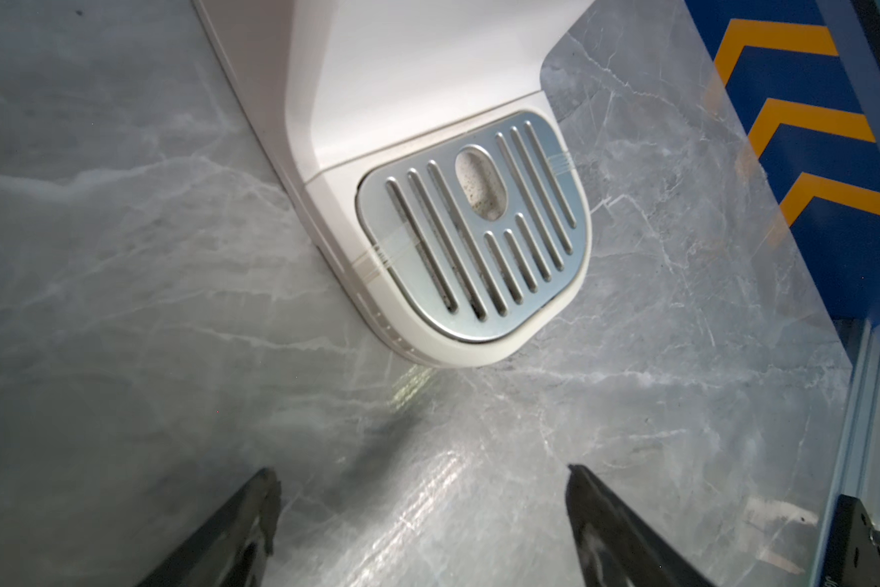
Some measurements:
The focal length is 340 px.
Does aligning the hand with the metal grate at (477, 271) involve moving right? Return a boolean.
True
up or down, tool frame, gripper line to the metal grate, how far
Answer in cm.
up 3.7
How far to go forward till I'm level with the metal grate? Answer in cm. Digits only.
5.6
